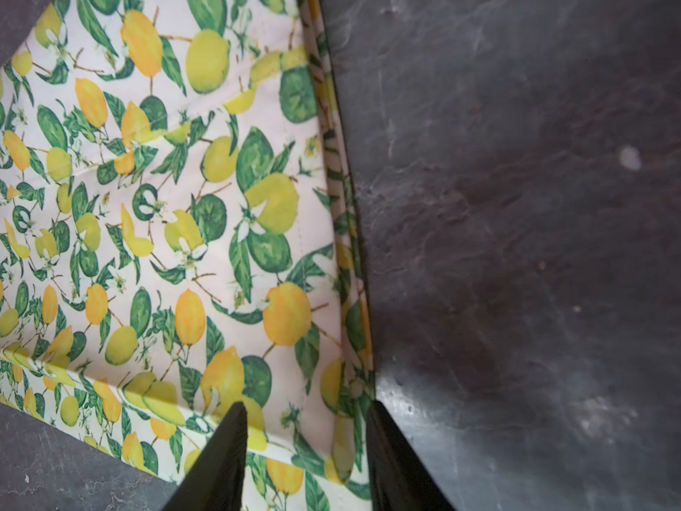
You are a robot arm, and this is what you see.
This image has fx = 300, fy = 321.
* **the lemon-print skirt at (135,187) offset left or right of the fingertips (cm; count left as positive):** 8.5
* **gripper advance to level with the lemon-print skirt at (135,187) (cm):** 9.4
* **Wrist image vertical direction from the gripper axis for the lemon-print skirt at (135,187):** up
